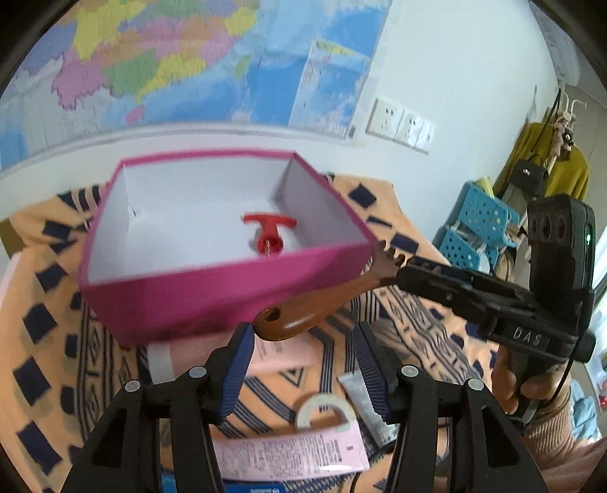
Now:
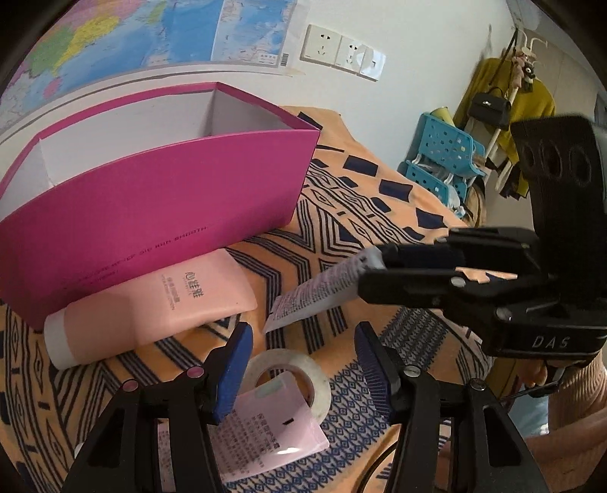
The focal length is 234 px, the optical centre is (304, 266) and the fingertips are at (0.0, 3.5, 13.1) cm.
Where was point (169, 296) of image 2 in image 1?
[258, 350]
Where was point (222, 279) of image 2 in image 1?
[293, 340]
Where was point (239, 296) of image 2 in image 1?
[303, 354]
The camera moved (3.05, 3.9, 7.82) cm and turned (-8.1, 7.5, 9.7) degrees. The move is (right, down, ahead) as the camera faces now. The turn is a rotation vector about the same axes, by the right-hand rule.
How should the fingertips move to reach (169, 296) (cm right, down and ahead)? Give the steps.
Match in image 1: (258, 350)
Lens distortion: too large to triangulate
Depth ≈ 13.6 cm
Right of the camera ≈ -9.0 cm
Down from the camera ≈ 2.0 cm
From the fingertips = (right, down, depth) - fingertips = (-9.0, 2.0, 13.6) - (0.0, 3.5, 13.1) = (-9.0, -1.5, 0.5) cm
Between the fingers? no
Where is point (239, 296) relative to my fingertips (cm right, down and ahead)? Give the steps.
Match in image 1: (303, 354)
Lens distortion: too large to triangulate
Depth ≈ 16.3 cm
Right of the camera ≈ -4.7 cm
Down from the camera ≈ 2.2 cm
From the fingertips = (right, down, depth) - fingertips = (-4.7, 2.2, 16.3) - (0.0, 3.5, 13.1) = (-4.7, -1.3, 3.2) cm
Between the fingers? no
